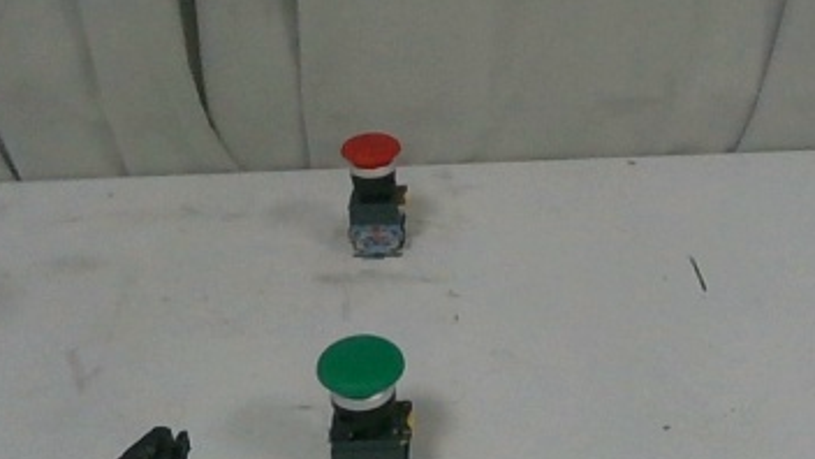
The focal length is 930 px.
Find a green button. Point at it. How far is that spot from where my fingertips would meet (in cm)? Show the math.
Where the fingertips would meet: at (523, 432), depth ≈ 10.0 cm
Green button: at (360, 365), depth ≈ 40.3 cm
Ahead = object depth - fingertip depth = 40.3 - 10.0 = 30.3 cm
Right of the fingertips ≈ -4.7 cm
Down from the fingertips ≈ 3.9 cm
Total distance = √(ahead² + right² + down²) = √(30.3² + (-4.7)² + 3.9²) = 30.9 cm
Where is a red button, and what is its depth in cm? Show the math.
Position in the image: (369, 149)
Edges: (341, 150), (399, 150)
Apparent span = 399 - 341 = 58 px
Real span ≈ 3.7 cm
Depth = focal length · real span / apparent span = 930 · 3.7 / 58 = 59.3 cm
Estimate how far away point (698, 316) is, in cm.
55.0
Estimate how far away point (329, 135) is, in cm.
70.2
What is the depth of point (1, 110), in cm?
67.8
